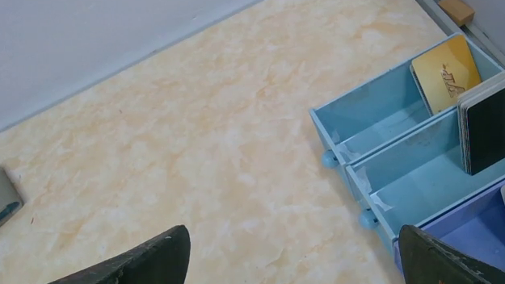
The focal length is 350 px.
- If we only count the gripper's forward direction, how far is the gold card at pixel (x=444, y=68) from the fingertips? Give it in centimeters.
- 22 cm in the pointing direction.
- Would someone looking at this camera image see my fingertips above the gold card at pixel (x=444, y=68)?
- No.
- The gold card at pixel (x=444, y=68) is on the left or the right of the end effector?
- It's right for the gold card at pixel (x=444, y=68).
